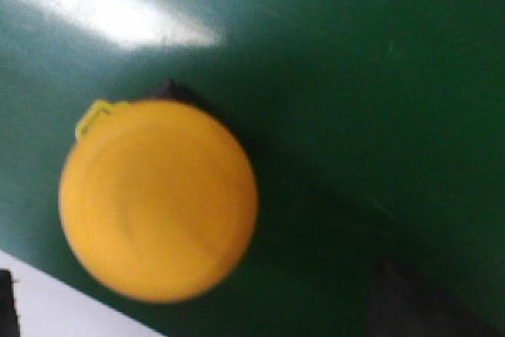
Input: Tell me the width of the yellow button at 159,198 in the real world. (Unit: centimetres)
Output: 4.2
